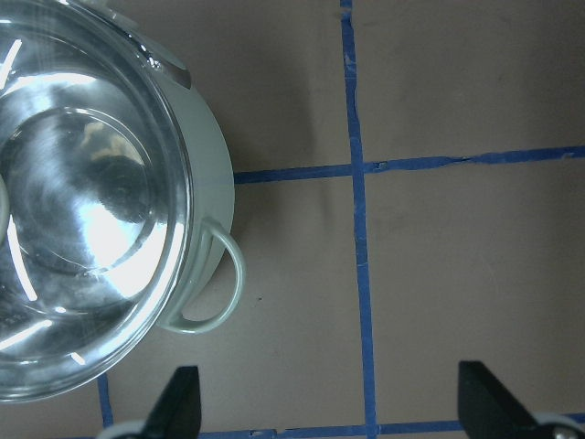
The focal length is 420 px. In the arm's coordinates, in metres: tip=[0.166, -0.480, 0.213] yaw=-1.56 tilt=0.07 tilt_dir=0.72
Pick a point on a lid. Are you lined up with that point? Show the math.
Lid: at (94, 174)
Going straight down, the gripper lands at: (320, 277)
Gap right in the image ≈ -0.173 m
Gap up in the image ≈ 0.091 m
Image right, in the arm's axes = (cos(yaw), sin(yaw)) = (cos(-1.56), sin(-1.56)) = (0.011, -1.000)
Image up, in the arm's axes = (-sin(yaw), cos(yaw)) = (1.000, 0.011)
Move = gap right × image right + gap up × image up = -0.173 × (0.011, -1.000) + 0.091 × (1.000, 0.011) = (0.089, 0.174) m
Target = tip + move = (0.166, -0.480) + (0.089, 0.174) = (0.255, -0.306) m
Distance to move = √(0.089² + 0.174²) = 0.195 m
Lined up (within 0.02 m)? 0.195 ≥ 0.02, so no
